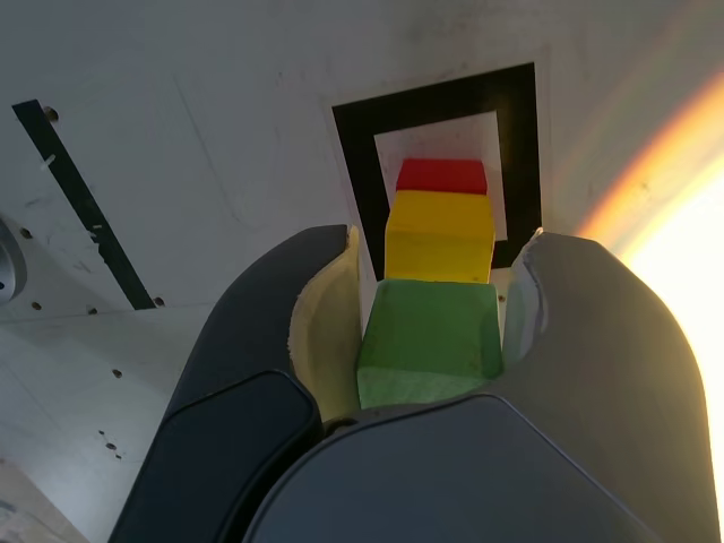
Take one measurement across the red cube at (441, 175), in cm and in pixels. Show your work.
Actual size ≈ 4.1 cm
Opposite edges: (400, 174), (486, 177)
Size in the image = √((486 − 400)² + (177 − 174)²) = 86 px
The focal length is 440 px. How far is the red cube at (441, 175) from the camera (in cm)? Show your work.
Distance from the camera = focal length × actual size ÷ size in the image = 440 × 4.1 ÷ 86 = 21.0 cm
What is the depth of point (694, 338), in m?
0.26
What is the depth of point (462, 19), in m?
0.20
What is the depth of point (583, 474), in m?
0.05
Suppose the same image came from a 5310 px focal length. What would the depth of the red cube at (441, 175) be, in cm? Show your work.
Distance from the camera = focal length × actual size ÷ size in the image = 5310 × 4.1 ÷ 86 = 253.2 cm
